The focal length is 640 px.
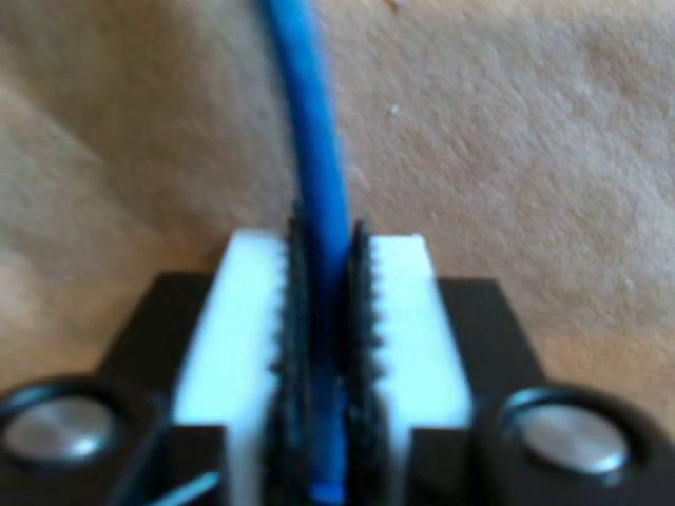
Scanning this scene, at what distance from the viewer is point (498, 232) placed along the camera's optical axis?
0.339 ft

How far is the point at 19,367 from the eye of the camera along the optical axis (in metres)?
0.106

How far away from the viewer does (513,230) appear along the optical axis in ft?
0.339

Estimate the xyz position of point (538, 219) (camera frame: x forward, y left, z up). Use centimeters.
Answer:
(10.3, -3.1, 0.5)

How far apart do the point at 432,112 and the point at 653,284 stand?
4.8 centimetres

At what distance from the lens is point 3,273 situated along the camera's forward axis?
101 mm

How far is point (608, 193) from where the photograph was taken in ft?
0.338

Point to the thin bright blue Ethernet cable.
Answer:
[316,148]

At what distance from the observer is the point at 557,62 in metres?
0.097

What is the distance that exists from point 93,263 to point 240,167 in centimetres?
2.8

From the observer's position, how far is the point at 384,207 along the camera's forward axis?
0.101m

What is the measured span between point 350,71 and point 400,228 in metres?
0.025

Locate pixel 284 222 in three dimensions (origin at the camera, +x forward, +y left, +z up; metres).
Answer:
(0.101, 0.010, 0.004)

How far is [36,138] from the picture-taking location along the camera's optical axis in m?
0.095
